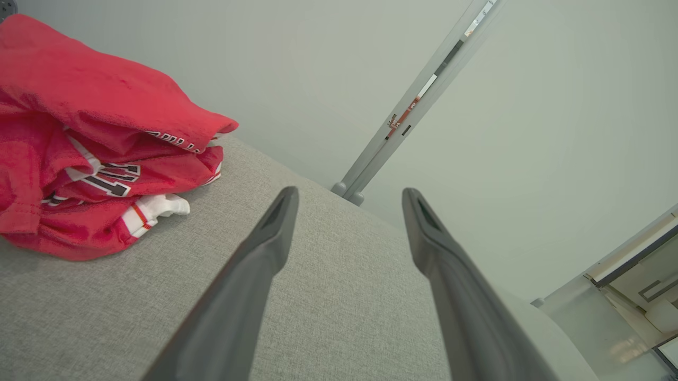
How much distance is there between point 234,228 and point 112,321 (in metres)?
0.12

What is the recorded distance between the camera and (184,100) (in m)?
0.24

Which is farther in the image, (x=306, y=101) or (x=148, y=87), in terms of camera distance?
(x=306, y=101)

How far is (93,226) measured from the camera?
0.17 metres

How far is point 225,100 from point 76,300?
618mm

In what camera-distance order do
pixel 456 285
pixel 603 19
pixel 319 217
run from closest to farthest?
1. pixel 456 285
2. pixel 319 217
3. pixel 603 19

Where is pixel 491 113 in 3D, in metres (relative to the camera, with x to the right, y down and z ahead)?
(0.408, -0.186, 0.689)

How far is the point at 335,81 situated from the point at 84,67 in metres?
0.55

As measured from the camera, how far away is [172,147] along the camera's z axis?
0.739 feet

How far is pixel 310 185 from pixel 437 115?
0.45m

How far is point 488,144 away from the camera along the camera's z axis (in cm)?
72.8

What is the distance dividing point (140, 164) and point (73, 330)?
12.4 centimetres

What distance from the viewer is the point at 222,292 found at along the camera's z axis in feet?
0.21

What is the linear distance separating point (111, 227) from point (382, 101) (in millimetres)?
619

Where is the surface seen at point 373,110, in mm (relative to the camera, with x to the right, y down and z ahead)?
(90, -194, 691)

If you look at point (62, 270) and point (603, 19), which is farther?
point (603, 19)

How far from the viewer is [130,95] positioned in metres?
0.18

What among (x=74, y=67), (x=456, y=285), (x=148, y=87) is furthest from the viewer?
(x=148, y=87)

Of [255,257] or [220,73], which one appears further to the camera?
[220,73]

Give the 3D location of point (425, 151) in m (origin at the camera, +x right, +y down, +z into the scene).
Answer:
(0.248, -0.091, 0.744)

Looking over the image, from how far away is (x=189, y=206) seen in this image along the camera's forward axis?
24.3 cm

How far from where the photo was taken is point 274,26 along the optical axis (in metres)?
0.60

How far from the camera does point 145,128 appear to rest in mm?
179
